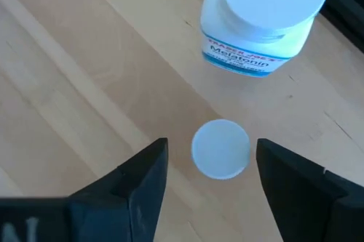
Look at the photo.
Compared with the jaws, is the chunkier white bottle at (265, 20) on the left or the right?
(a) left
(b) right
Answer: b
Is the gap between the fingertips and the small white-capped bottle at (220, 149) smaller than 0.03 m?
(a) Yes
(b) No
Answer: a
